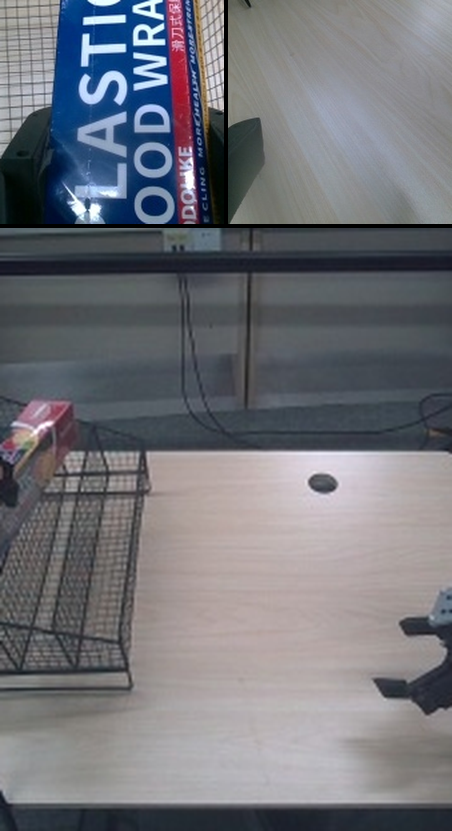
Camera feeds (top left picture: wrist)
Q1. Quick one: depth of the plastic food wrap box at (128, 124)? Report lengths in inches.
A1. Roughly 3.3 inches from the viewpoint.

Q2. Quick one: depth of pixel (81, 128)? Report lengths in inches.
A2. Roughly 3.4 inches from the viewpoint.

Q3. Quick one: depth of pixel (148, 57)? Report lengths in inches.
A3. Roughly 3.6 inches from the viewpoint.

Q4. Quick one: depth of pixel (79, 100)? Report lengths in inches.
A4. Roughly 3.5 inches from the viewpoint.

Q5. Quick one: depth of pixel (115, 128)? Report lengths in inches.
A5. Roughly 3.3 inches from the viewpoint.

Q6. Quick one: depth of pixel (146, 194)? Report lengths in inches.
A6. Roughly 3.1 inches from the viewpoint.

